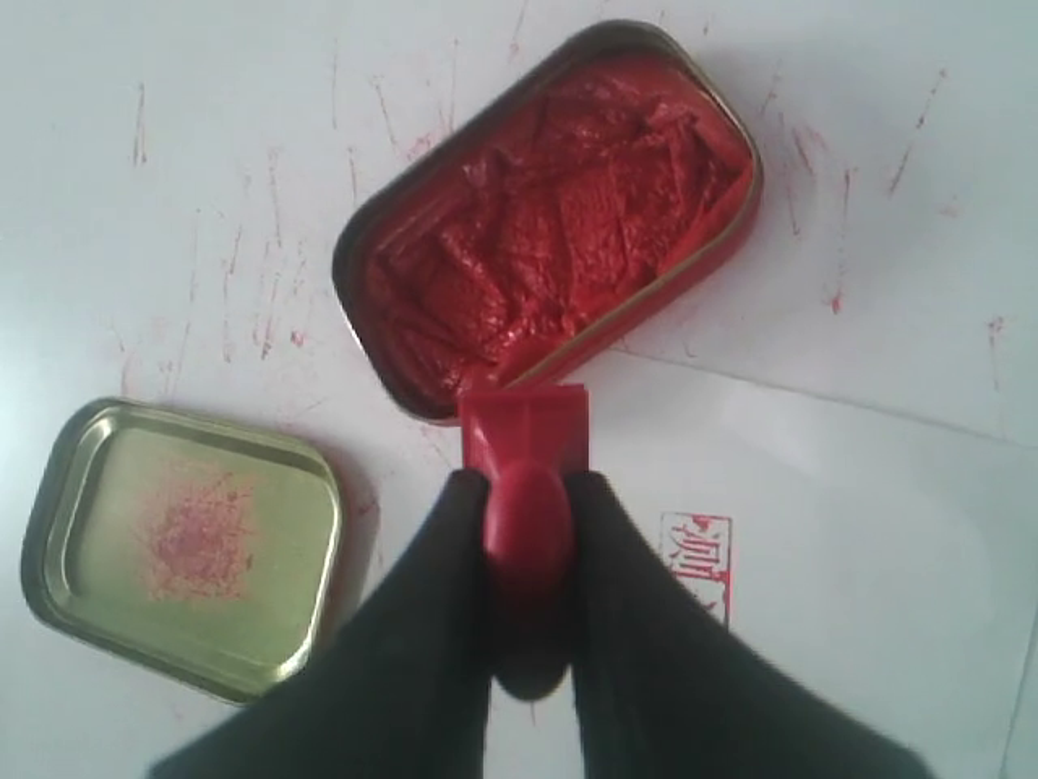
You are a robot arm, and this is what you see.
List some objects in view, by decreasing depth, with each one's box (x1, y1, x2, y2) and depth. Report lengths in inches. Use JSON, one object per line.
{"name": "red ink pad tin", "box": [21, 401, 344, 703], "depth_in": 11.0}
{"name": "red ink pad tin", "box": [332, 21, 762, 422], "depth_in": 9.8}
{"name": "white paper sheet", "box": [488, 352, 1038, 779], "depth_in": 8.1}

